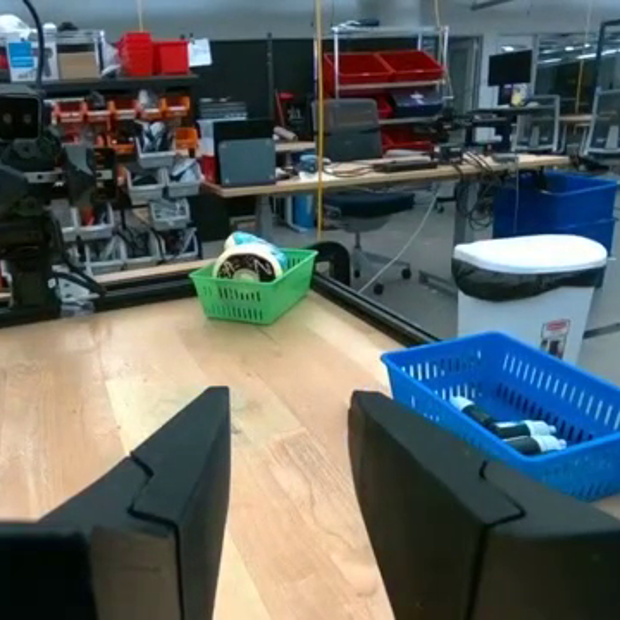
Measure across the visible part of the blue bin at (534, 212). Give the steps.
Real span ≈ 63.8 cm
Opposite edges: (493, 206), (615, 197)
Span in pixels = √((615 − 493)² + (206 − 197)²) = 122 px
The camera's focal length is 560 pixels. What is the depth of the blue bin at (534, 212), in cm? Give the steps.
Depth = focal length × real span ÷ span in pixels = 560 × 63.8 ÷ 122 = 292.9 cm
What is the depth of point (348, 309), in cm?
68.1
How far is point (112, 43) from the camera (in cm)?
214.1
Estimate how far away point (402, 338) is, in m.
0.58
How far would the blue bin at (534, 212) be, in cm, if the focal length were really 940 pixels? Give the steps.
Depth = focal length × real span ÷ span in pixels = 940 × 63.8 ÷ 122 = 491.6 cm
